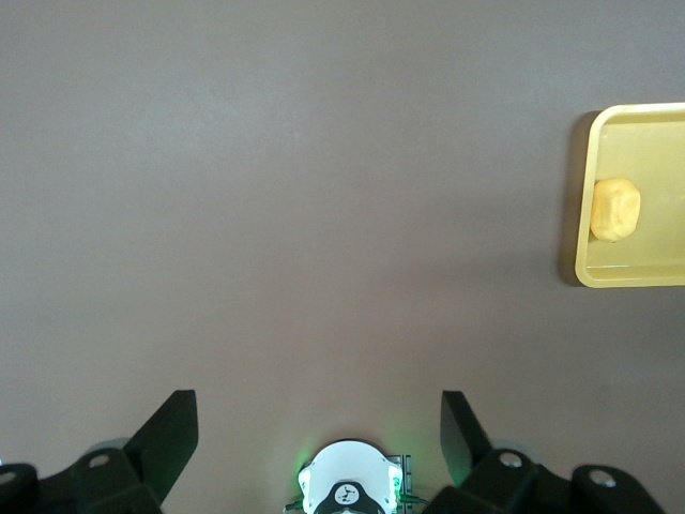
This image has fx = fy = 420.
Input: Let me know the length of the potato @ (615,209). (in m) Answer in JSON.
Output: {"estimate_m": 0.089}
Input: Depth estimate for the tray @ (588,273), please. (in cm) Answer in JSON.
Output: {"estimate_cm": 62.6}
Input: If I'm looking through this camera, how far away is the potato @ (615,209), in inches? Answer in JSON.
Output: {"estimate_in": 22.7}
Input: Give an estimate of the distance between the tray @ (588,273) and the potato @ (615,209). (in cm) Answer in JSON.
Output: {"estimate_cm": 10.5}
